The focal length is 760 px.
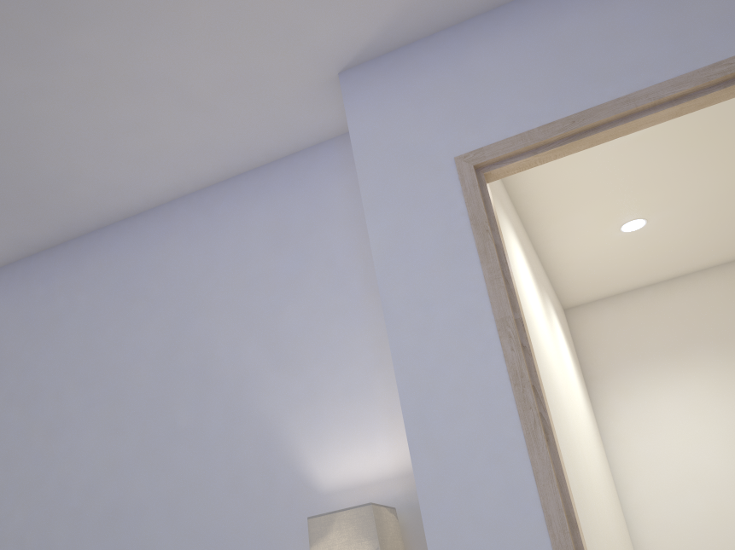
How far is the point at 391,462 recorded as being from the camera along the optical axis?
222cm

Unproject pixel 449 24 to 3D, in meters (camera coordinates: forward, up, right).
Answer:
(2.31, 0.76, 0.25)

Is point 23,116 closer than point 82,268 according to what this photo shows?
Yes

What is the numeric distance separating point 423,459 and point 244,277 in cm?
107

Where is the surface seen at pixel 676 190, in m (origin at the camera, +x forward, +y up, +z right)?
(3.53, 0.39, 1.44)

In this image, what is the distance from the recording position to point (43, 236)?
2.99 metres

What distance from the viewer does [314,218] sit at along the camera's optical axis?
2.63 metres

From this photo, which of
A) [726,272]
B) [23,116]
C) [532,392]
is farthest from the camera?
[726,272]

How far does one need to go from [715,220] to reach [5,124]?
10.8 ft

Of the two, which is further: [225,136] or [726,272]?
[726,272]

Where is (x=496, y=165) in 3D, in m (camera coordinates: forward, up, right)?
(2.12, 0.30, 0.36)

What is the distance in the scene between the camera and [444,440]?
1.88m

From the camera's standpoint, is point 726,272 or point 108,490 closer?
point 108,490

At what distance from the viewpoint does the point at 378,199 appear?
220cm

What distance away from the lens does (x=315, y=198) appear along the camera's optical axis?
105 inches

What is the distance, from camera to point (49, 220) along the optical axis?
9.50ft

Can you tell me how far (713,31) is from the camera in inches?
78.4

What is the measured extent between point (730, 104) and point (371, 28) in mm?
1556

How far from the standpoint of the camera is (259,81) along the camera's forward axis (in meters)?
2.39

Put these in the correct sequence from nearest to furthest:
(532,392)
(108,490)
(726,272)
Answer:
(532,392), (108,490), (726,272)

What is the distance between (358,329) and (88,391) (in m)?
1.07

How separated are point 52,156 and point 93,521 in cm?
124

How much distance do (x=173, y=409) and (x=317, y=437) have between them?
565mm
